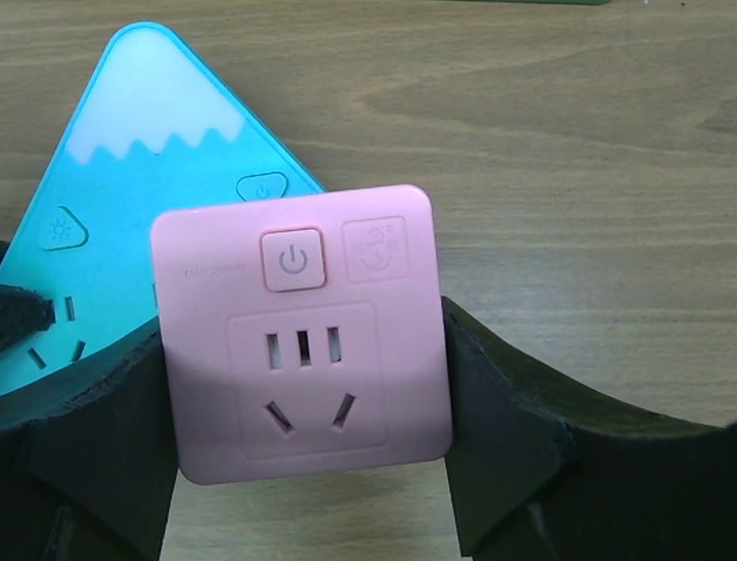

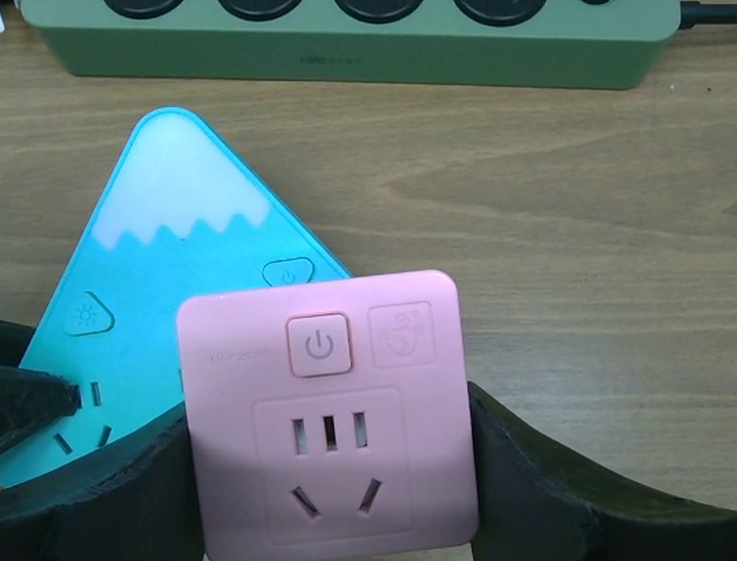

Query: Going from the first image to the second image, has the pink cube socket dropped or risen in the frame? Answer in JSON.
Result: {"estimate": "dropped"}
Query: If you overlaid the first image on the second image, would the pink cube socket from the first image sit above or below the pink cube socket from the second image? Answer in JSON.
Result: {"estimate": "above"}
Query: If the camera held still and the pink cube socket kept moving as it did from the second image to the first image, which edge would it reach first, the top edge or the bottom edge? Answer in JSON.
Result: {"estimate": "the top edge"}
